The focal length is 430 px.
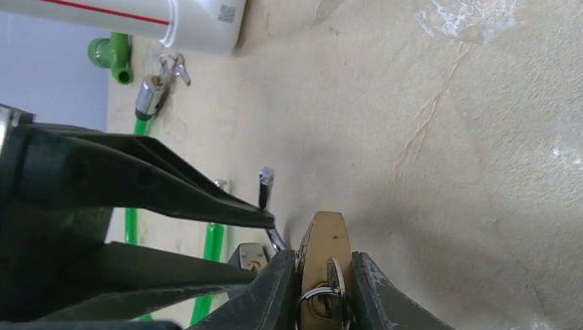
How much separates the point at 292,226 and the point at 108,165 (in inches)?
4.84

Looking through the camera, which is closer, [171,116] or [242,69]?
[242,69]

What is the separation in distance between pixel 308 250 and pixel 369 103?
0.093 meters

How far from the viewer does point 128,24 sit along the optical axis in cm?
27.3

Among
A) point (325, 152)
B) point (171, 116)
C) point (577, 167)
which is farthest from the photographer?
point (171, 116)

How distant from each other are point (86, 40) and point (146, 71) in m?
0.285

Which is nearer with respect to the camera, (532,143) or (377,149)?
(532,143)

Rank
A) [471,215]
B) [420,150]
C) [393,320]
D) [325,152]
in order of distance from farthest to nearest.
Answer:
[325,152], [420,150], [471,215], [393,320]

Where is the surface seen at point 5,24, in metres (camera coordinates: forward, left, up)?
(0.668, 0.408, 0.200)

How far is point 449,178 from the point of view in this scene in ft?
0.532

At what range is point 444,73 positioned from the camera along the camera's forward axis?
166 mm

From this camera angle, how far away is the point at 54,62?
70.4 cm

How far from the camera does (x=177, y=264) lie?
0.712ft

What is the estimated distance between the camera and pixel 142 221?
52.2cm

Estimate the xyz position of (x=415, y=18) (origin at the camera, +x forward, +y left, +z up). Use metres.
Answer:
(0.180, -0.052, 0.061)

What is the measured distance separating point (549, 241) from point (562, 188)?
0.017 m

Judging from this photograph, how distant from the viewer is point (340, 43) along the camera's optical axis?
0.220 metres

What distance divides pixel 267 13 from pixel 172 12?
0.058 metres

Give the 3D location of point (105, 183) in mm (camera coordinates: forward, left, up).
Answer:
(156, 64, -7)

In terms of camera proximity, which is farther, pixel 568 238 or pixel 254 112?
pixel 254 112

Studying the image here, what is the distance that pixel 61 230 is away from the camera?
0.176 meters

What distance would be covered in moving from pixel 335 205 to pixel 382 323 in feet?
0.455

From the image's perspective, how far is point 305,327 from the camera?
4.74 inches
